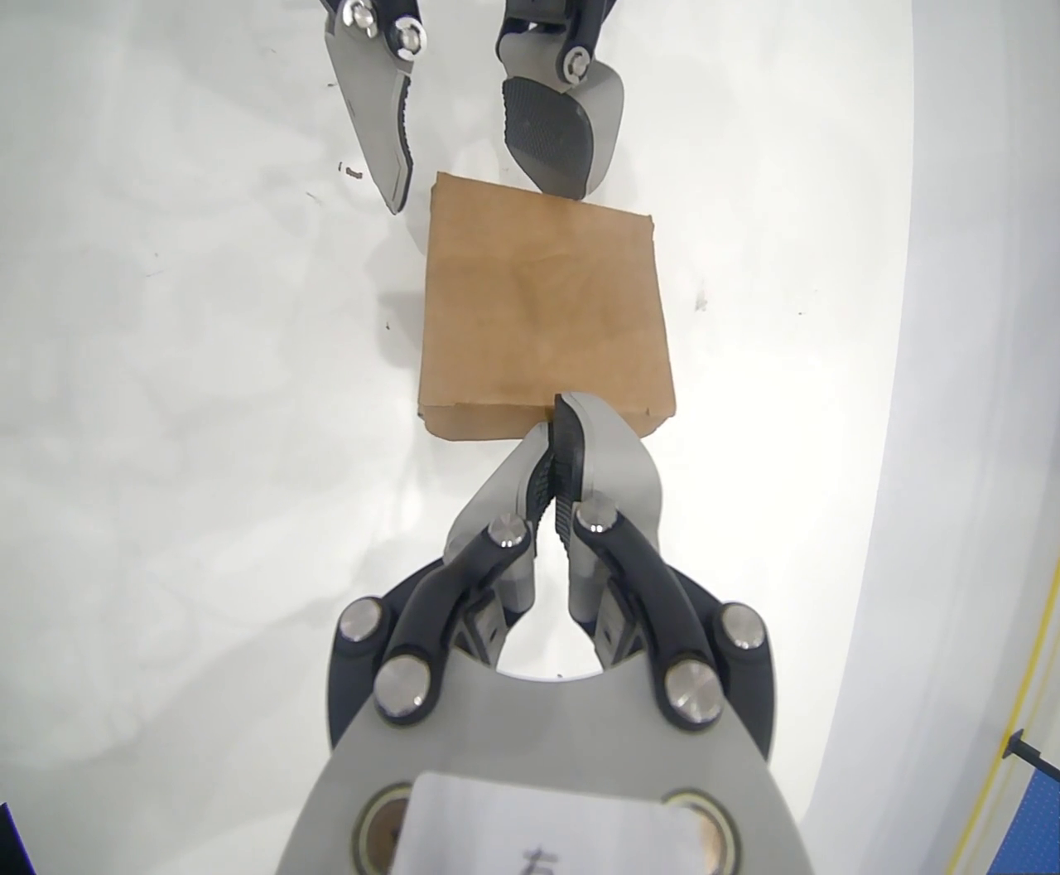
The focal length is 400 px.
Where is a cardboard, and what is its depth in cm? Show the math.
Position in the image: (542, 292)
Edge pixels: (425, 305), (662, 319)
Apparent span = √((662 − 425)² + (319 − 305)²) = 237 px
True span ≈ 7.9 cm
Depth = focal length × true span ÷ apparent span = 400 × 7.9 ÷ 237 = 13.3 cm
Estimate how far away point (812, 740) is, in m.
0.33
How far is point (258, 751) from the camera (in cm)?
20.7
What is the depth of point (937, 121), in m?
0.30
